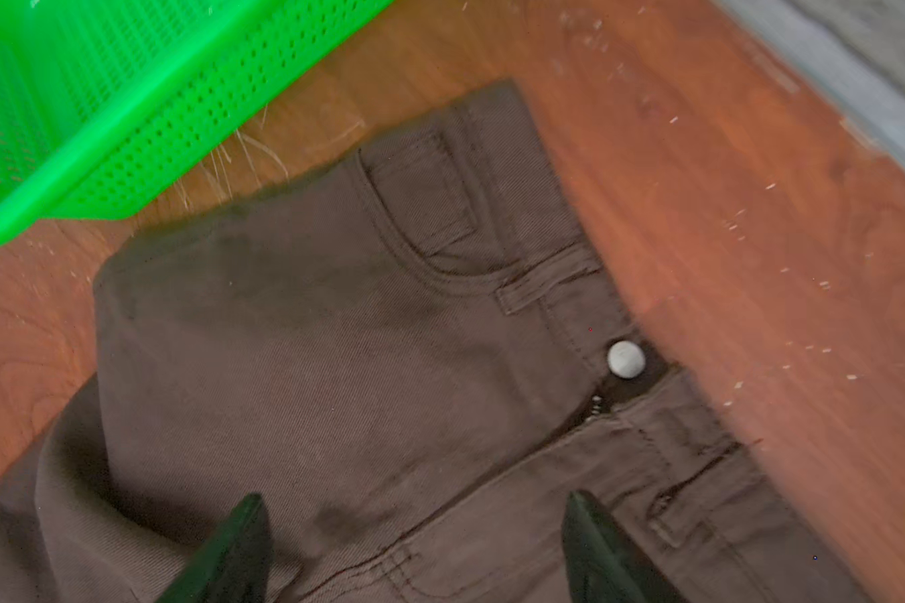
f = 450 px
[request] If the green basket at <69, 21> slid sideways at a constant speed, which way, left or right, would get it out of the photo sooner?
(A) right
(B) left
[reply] B
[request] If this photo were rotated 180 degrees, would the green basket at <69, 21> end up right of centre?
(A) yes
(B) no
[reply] A
